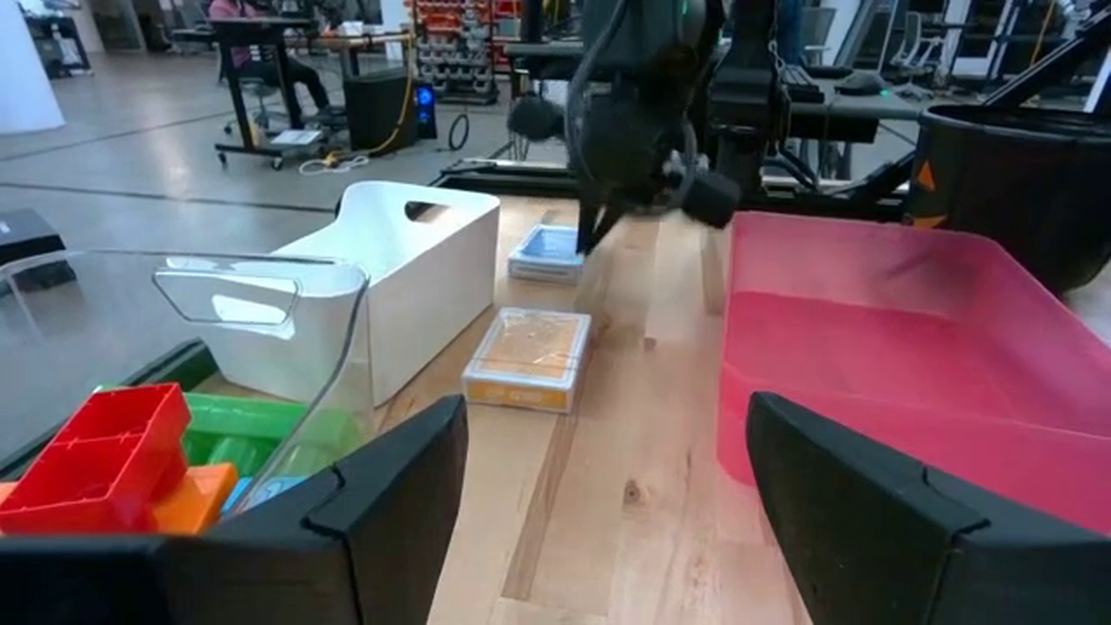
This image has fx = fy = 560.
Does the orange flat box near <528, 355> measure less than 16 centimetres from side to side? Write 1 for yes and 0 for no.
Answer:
1
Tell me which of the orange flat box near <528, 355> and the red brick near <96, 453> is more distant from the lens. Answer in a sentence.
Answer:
In this photo, of the orange flat box near <528, 355> and the red brick near <96, 453>, the more distant one is the orange flat box.
